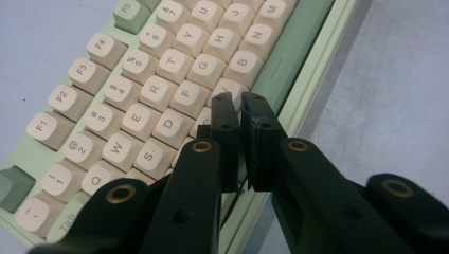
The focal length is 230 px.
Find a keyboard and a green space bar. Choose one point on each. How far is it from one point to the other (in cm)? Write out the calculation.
Keyboard: at (175, 52), depth ≈ 13.2 cm
Green space bar: at (276, 78), depth ≈ 11.7 cm
Difference across the image ≈ 5.8 cm
Depth difference = 13.2 - 11.7 = 1.5 cm
Straight-line distance = √(difference across the image² + depth difference²) = √(5.8² + 1.5²) = 6.0 cm
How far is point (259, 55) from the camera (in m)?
0.12
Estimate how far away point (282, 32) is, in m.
0.13
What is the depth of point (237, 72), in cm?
12.1
